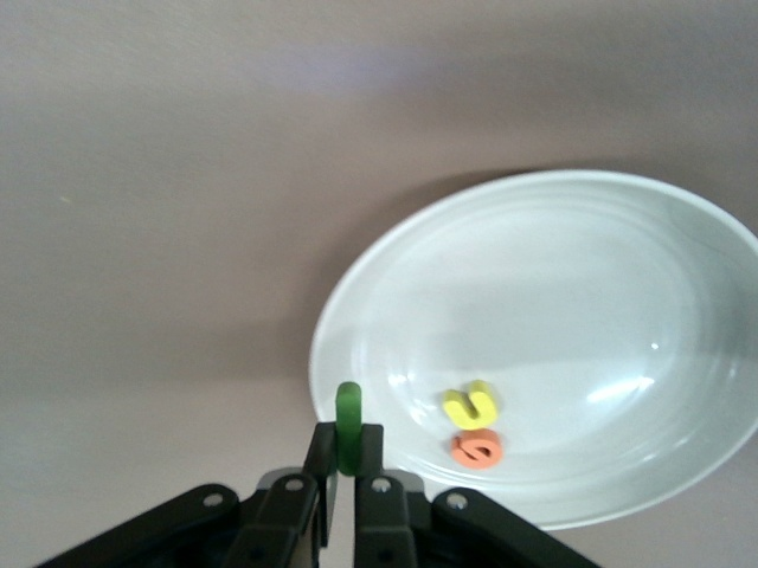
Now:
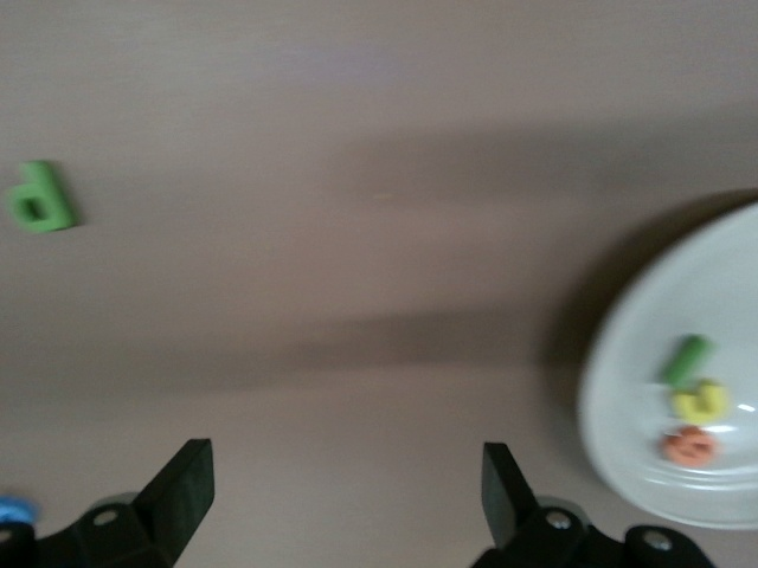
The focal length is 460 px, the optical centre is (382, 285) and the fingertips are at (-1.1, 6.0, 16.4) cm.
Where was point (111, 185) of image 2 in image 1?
out of view
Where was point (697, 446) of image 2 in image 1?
[481, 450]
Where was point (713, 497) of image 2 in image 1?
[510, 498]
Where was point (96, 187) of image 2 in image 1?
out of view
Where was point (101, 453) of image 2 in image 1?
out of view
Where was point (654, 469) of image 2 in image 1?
[443, 470]
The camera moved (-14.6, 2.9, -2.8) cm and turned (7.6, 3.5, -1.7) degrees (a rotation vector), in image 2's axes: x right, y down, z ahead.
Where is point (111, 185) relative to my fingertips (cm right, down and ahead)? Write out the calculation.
Same point in image 1: out of view, so can't triangulate
Depth: about 22.0 cm
Right of the camera: about -13.1 cm
Down from the camera: about -4.9 cm
Offset = (right, down, depth) - fingertips = (-13.1, -4.9, 22.0) - (-1.1, 6.0, 16.4) = (-12.0, -10.9, 5.6) cm
If I closed now, would that point be between the fingertips? no
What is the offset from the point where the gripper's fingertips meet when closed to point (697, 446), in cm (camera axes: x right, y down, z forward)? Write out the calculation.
Same point in image 1: (481, 450)
Lens distortion: small
Corrected for the turn = (481, 450) rotated by (-7.6, -3.5, 1.7) degrees = (451, 523)
Disparity in x = 451 - 697 = -246 px
Pixels from centre = 451 - 382 = 69 px
Depth = (focal length * move right - pixels from centre * move ahead) / disparity = (460 * (-14.6) - 69 * (-2.8)) / (-246) = (-6716 - (-193.2)) / (-246) = -6522.8 / (-246) = 26.5 cm
Right of the camera: about 18.4 cm
Down from the camera: about 9.4 cm
Offset = (right, down, depth) - fingertips = (18.4, 9.4, 26.5) - (-1.1, 6.0, 16.4) = (19.5, 3.4, 10.1) cm
If I closed now, would that point be between the fingertips? no
